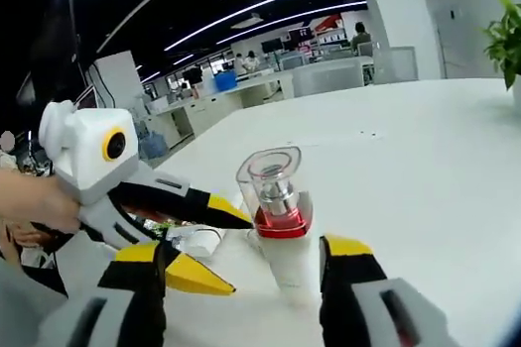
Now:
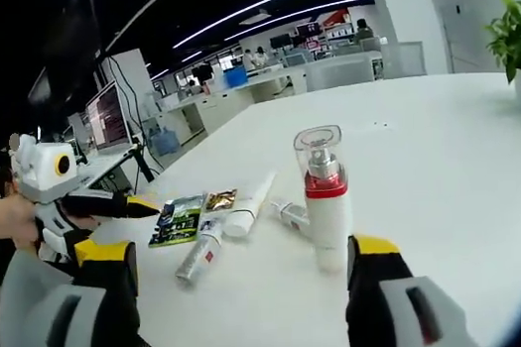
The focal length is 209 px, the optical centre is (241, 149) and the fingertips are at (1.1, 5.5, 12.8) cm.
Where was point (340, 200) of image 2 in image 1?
[302, 240]
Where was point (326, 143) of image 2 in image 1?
[282, 171]
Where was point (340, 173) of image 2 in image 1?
[302, 206]
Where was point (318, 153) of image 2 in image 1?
[268, 186]
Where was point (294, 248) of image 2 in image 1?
[261, 275]
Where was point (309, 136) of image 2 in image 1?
[258, 162]
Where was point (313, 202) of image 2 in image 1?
[269, 242]
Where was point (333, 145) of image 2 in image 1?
[291, 173]
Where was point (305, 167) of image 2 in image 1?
[255, 202]
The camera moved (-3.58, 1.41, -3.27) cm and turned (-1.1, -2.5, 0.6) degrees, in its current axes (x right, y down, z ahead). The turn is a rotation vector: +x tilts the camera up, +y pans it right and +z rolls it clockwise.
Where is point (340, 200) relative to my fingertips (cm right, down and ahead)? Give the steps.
Same point in image 1: (302, 240)
Lens distortion: significant, but it mostly cancels in the depth
Without the rotation = (302, 240) rotated by (1.1, 2.5, -0.6) degrees = (312, 236)
Shift in y = 236 - 200 = 36 px
Pixels from centre = 236 - 149 = 87 px
Depth = (focal length * move down - pixels from centre * move ahead) / shift = (209 * 1.41 - 87 * (-3.27)) / 36 = (294.69 - (-284.49)) / 36 = 579.18 / 36 = 16.1 cm
Right of the camera: about 8.5 cm
Down from the camera: about 4.4 cm
From the fingertips = (right, down, depth) - fingertips = (8.5, 4.4, 16.1) - (1.1, 5.5, 12.8) = (7.4, -1.1, 3.3) cm
Between the fingers? no
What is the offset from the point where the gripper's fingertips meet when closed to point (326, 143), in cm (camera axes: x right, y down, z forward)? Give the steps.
Same point in image 1: (282, 171)
Lens distortion: too large to triangulate
Depth by eye: about 14.7 cm
Right of the camera: about 6.4 cm
Down from the camera: about -0.4 cm
From the fingertips = (right, down, depth) - fingertips = (6.4, -0.4, 14.7) - (1.1, 5.5, 12.8) = (5.3, -5.9, 1.9) cm
Between the fingers? no
